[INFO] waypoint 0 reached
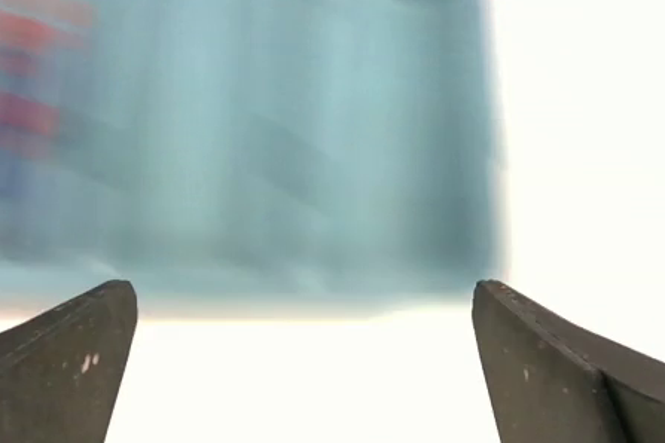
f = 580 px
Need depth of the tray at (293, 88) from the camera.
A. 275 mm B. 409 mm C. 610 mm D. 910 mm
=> B. 409 mm
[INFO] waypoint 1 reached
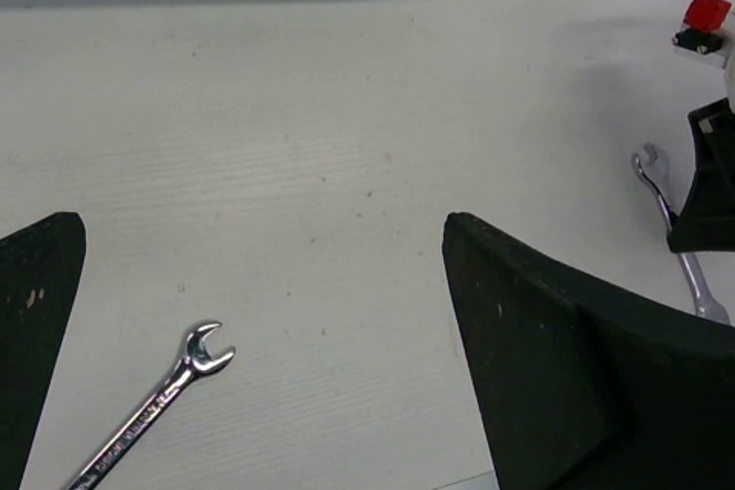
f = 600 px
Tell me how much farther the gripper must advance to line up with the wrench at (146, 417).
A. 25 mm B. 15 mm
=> B. 15 mm
